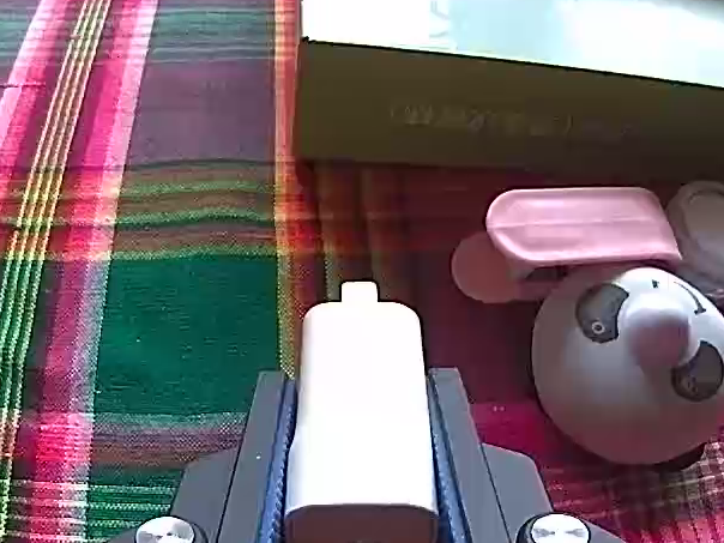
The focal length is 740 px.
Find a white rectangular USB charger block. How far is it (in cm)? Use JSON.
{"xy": [362, 510], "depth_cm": 8.8}
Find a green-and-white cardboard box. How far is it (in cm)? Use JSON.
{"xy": [581, 12], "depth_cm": 23.5}
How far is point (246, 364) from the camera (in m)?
0.144
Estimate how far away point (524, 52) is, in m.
0.216
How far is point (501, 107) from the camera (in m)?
0.165
